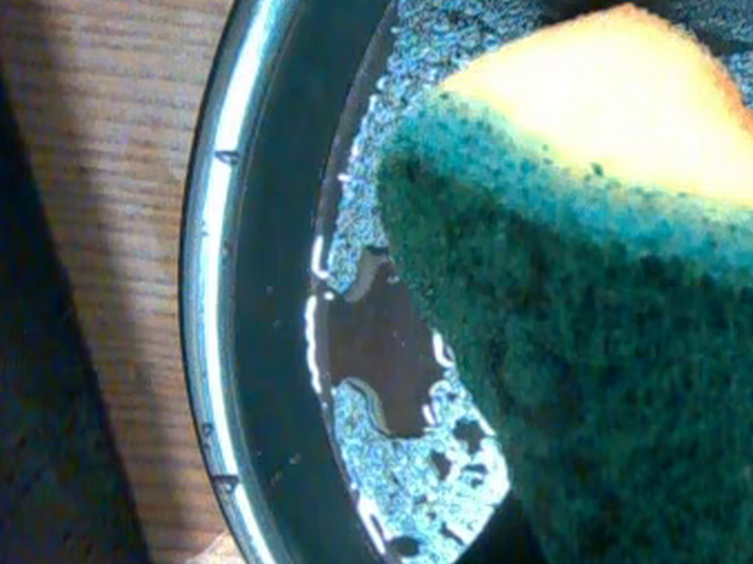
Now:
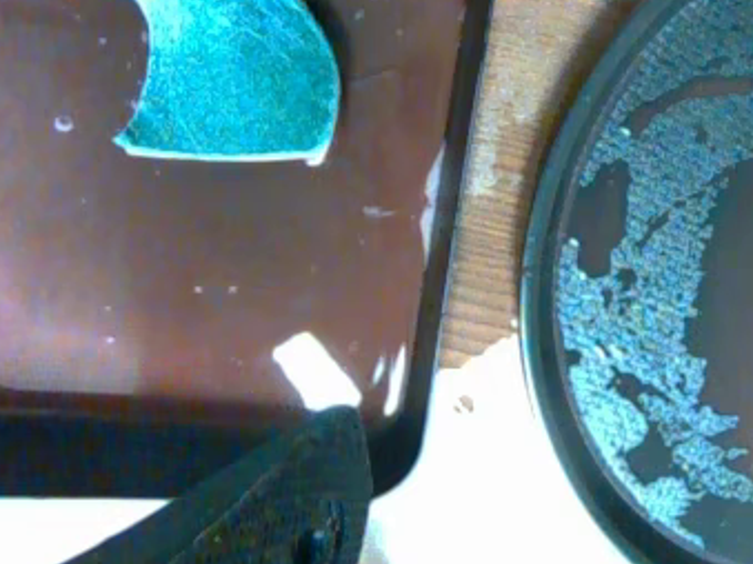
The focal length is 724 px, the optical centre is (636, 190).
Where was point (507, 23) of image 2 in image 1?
out of view
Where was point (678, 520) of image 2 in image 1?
out of view
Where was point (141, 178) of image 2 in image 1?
out of view
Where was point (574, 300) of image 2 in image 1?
[375, 473]
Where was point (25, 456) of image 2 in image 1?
out of view
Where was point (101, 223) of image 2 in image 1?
out of view
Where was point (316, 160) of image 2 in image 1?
out of view
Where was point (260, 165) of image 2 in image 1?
out of view
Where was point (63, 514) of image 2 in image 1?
out of view
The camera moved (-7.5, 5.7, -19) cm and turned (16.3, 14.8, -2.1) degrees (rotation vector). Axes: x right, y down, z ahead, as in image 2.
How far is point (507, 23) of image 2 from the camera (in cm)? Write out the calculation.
In image 1: out of view, so can't triangulate
Depth: about 29.2 cm
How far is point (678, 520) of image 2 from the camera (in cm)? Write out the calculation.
In image 1: out of view, so can't triangulate
Depth: about 34.2 cm
